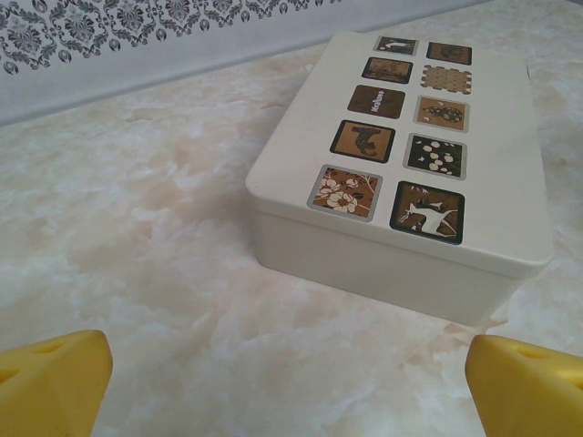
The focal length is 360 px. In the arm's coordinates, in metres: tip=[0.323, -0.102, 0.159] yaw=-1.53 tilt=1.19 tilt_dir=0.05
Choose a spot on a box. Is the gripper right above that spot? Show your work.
Box: at (395, 182)
Where the gripper would land: below the image
Gap right in the image ≈ 0.065 m
Gap up in the image ≈ 0.129 m
Image right, in the arm's axes = (cos(yaw), sin(yaw)) = (cos(-1.53), sin(-1.53)) = (0.041, -0.999)
Image up, in the arm's axes = (-sin(yaw), cos(yaw)) = (0.999, 0.041)
Move = gap right * image right + gap up * image up = 0.065 * (0.041, -0.999) + 0.129 * (0.999, 0.041) = (0.132, -0.060) m
Target = tip + move = (0.323, -0.102) + (0.132, -0.060) = (0.455, -0.162) m
Distance to move = sqrt(0.132^2 + (-0.060)^2) = 0.145 m
Lined up (within 0.02 m)? 0.145 >= 0.02, so no
